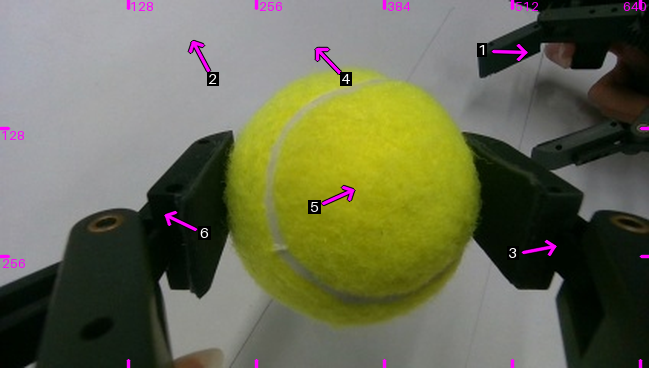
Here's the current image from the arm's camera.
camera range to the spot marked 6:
73 mm
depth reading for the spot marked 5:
57 mm
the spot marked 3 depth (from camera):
78 mm
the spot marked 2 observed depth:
237 mm
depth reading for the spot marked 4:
256 mm
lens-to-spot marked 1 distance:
226 mm
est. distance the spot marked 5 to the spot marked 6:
43 mm
